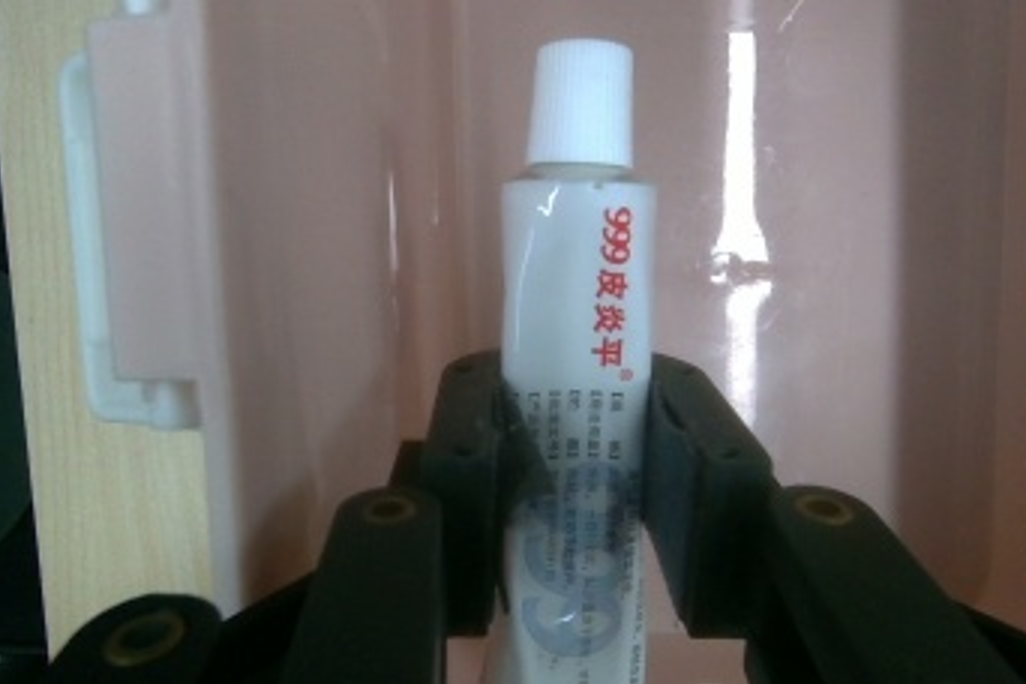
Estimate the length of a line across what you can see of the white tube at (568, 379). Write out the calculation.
True size ≈ 1.8 cm
Endpoints: (504, 378), (648, 382)
Apparent size = √((648 - 504)² + (382 - 378)²) = 144 px
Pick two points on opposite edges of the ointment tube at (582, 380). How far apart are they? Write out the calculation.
True size ≈ 1.8 cm
Endpoints: (503, 377), (650, 383)
Apparent size = √((650 - 503)² + (383 - 377)²) = 147 px
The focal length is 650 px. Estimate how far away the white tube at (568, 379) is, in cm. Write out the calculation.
Distance from the camera = focal length × true size / apparent size = 650 × 1.8 / 144 = 8.1 cm
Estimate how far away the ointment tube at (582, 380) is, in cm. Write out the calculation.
Distance from the camera = focal length × true size / apparent size = 650 × 1.8 / 147 = 8.0 cm
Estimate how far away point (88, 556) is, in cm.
20.1
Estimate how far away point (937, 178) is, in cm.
16.7
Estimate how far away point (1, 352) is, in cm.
27.6
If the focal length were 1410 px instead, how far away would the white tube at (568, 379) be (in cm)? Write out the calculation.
Distance from the camera = focal length × true size / apparent size = 1410 × 1.8 / 144 = 17.6 cm
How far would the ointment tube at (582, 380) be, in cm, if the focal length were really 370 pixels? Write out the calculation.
Distance from the camera = focal length × true size / apparent size = 370 × 1.8 / 147 = 4.5 cm
